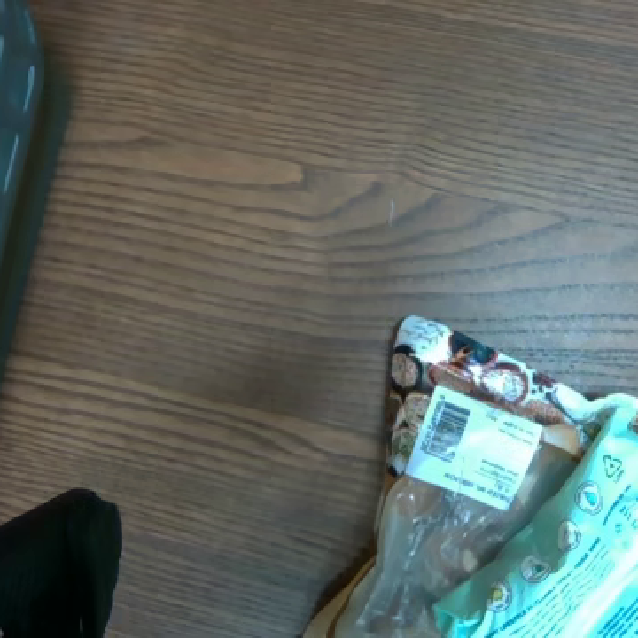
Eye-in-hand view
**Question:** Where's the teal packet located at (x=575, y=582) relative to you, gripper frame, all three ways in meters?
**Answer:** Right 0.073 meters, down 0.116 meters and forward 0.084 meters

